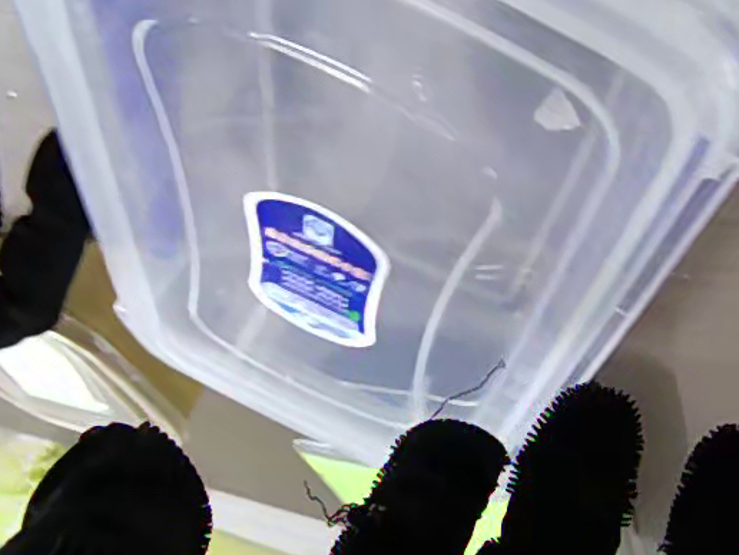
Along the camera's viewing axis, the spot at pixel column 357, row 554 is 0.12 meters out.
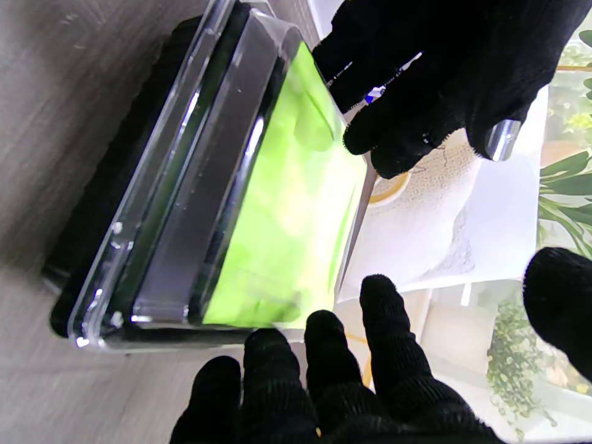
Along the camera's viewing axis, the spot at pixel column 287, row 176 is 0.17 meters out.
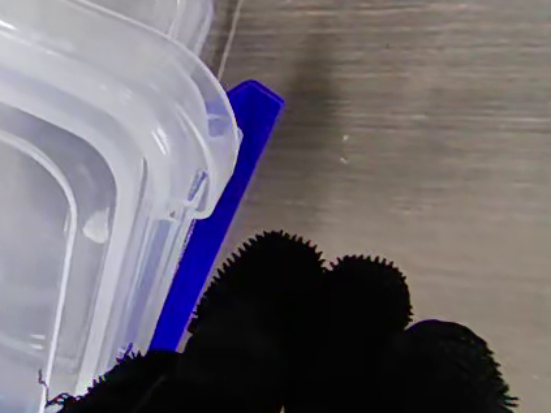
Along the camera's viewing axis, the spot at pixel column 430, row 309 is 0.22 meters out.
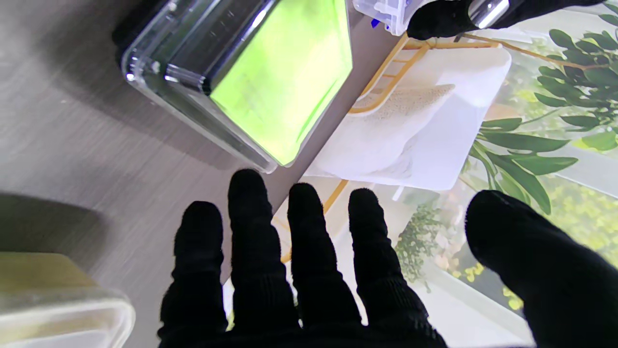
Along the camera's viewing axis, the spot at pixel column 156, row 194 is 0.21 meters out.
